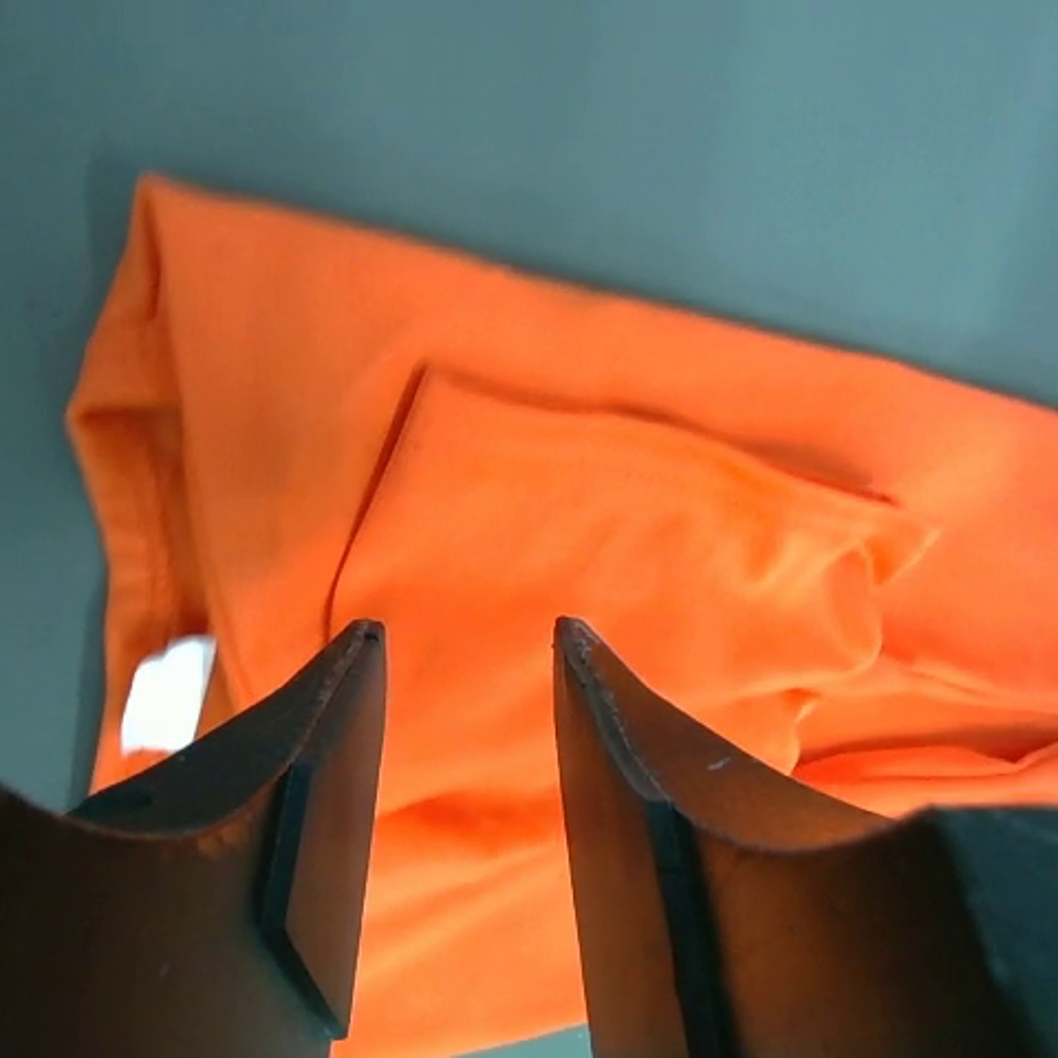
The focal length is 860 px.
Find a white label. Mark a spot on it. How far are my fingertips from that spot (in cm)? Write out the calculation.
Where the fingertips would meet: pixel (466, 641), depth ≈ 14.9 cm
White label: pixel (166, 693), depth ≈ 17.5 cm
Forward = object depth − fingertip depth = 17.5 − 14.9 = 2.6 cm
Right of the fingertips ≈ -6.1 cm
Down from the fingertips ≈ 1.4 cm
Straight-line distance = √(forward² + right² + down²) = √(2.6² + (-6.1)² + 1.4²) = 6.8 cm
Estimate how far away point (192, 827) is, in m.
0.063
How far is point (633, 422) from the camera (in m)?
0.191
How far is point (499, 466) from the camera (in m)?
0.181
